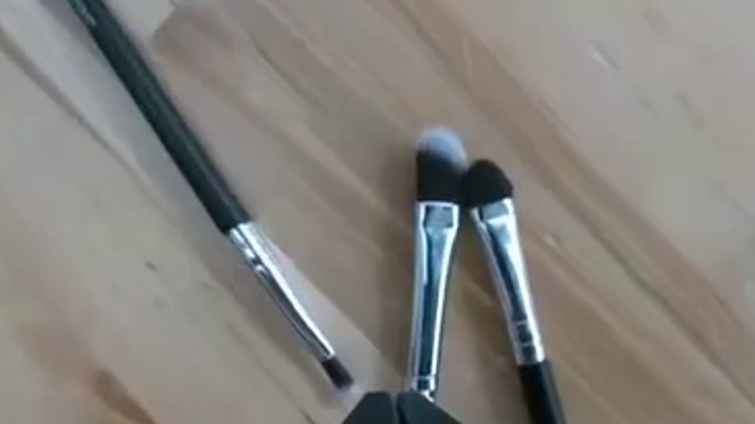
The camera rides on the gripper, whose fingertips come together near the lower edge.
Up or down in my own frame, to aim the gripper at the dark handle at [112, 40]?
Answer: Move up.
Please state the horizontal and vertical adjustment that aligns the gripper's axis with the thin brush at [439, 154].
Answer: It's 0.8 centimetres to the right and 3.7 centimetres up in the gripper's frame.
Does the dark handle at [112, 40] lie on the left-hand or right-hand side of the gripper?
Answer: I'd say left.
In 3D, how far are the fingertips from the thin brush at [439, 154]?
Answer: The gap is 4.9 centimetres.
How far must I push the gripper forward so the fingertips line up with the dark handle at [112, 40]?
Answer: Still 4.1 centimetres.
